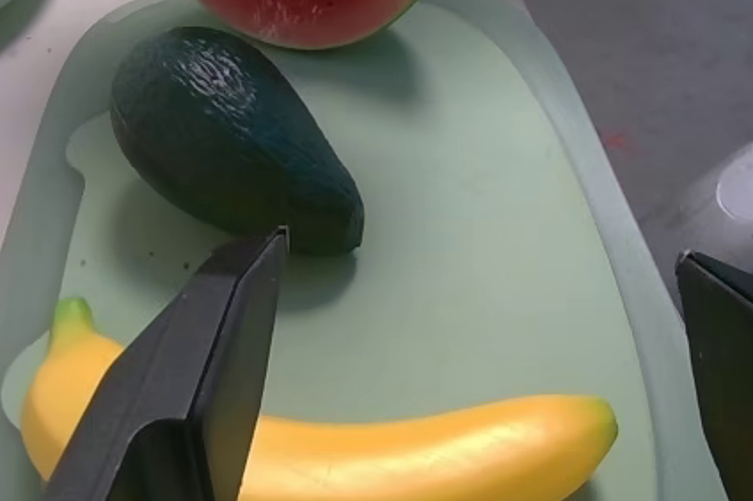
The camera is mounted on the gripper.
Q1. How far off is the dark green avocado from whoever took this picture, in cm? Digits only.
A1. 21.3

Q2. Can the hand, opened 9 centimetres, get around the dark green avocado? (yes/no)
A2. Yes.

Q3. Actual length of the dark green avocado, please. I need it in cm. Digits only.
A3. 9.0

